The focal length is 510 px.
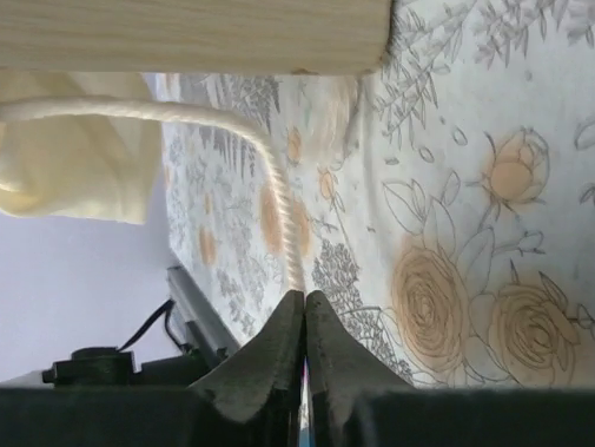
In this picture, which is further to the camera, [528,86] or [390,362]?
[390,362]

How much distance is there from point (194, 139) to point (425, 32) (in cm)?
35.2

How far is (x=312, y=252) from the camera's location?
0.239 metres

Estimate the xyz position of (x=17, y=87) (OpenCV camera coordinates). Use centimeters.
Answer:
(-7.8, -3.8, 14.4)

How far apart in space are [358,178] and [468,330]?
0.073 meters

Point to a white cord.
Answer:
[158,110]

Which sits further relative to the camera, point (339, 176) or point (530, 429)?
point (339, 176)

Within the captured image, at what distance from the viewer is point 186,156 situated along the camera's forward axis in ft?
1.724

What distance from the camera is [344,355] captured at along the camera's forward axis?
0.093m

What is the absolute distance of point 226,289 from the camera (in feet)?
1.360

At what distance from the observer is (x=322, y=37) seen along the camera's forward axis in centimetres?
15.4

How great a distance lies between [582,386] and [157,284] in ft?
2.391

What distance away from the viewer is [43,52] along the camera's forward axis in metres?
0.127

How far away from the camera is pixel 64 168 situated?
0.168 meters

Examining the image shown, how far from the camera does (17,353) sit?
716 mm

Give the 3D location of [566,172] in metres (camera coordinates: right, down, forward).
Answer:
(0.056, -0.011, 0.106)

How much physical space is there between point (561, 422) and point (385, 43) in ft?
0.491

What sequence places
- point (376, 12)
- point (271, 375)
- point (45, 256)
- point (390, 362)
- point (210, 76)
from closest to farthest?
point (271, 375) → point (376, 12) → point (390, 362) → point (210, 76) → point (45, 256)
